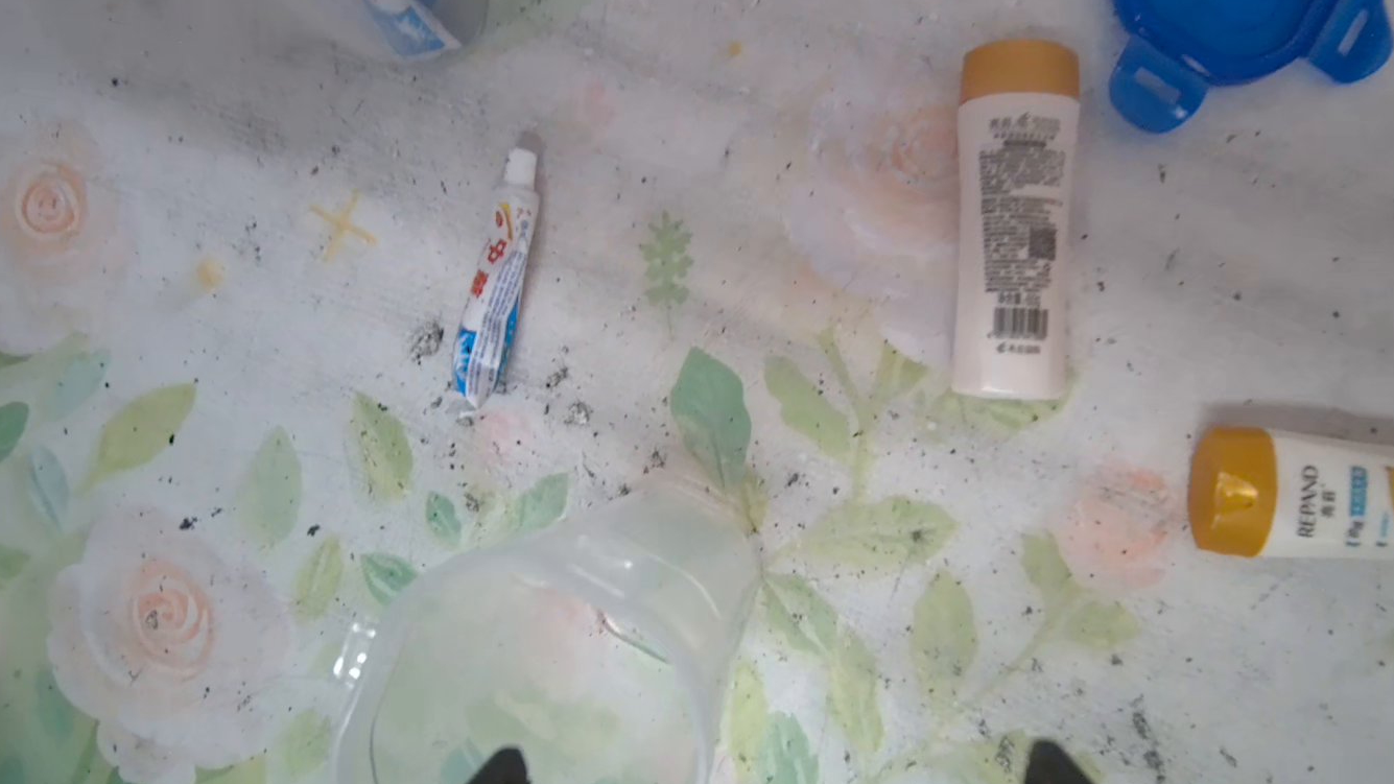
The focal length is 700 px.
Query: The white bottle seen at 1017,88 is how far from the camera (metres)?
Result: Approximately 0.252 m.
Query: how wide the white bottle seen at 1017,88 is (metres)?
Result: Just about 0.037 m.
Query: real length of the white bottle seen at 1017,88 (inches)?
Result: I'd guess 4.8 in.
